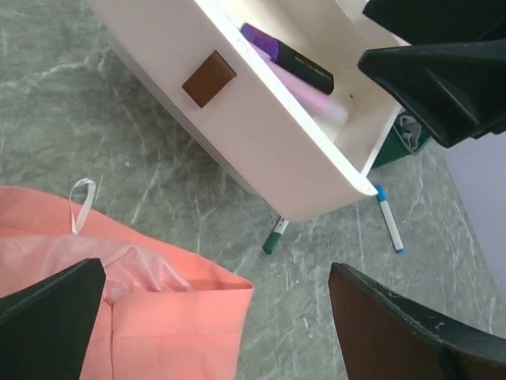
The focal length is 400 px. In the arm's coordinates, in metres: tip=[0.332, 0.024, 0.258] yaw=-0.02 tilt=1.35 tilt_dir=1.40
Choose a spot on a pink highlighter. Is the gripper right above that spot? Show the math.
Pink highlighter: pixel (317, 102)
Going straight down, the gripper lands at: (64, 339)
Gap right in the picture: about 0.150 m
Gap up in the picture: about 0.208 m
Picture right, in the arm's axes = (cos(yaw), sin(yaw)) = (cos(-0.02), sin(-0.02)) = (1.000, -0.020)
Picture up, in the arm's axes = (-sin(yaw), cos(yaw)) = (0.020, 1.000)
Move = gap right * picture right + gap up * picture up = 0.150 * (1.000, -0.020) + 0.208 * (0.020, 1.000) = (0.154, 0.205) m
New position = tip + move = (0.332, 0.024) + (0.154, 0.205) = (0.486, 0.229) m
Distance to move = sqrt(0.154^2 + 0.205^2) = 0.256 m
Lined up (within 0.02 m)? 0.256 >= 0.02, so no
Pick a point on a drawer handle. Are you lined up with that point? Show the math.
Drawer handle: pixel (215, 72)
Going straight down, the gripper lands at: (64, 339)
Gap right in the picture: about 0.022 m
Gap up in the picture: about 0.146 m
Picture right, in the arm's axes = (cos(yaw), sin(yaw)) = (cos(-0.02), sin(-0.02)) = (1.000, -0.020)
Picture up, in the arm's axes = (-sin(yaw), cos(yaw)) = (0.020, 1.000)
Move = gap right * picture right + gap up * picture up = 0.022 * (1.000, -0.020) + 0.146 * (0.020, 1.000) = (0.025, 0.146) m
New position = tip + move = (0.332, 0.024) + (0.025, 0.146) = (0.357, 0.170) m
Distance to move = sqrt(0.025^2 + 0.146^2) = 0.148 m
Lined up (within 0.02 m)? 0.148 >= 0.02, so no
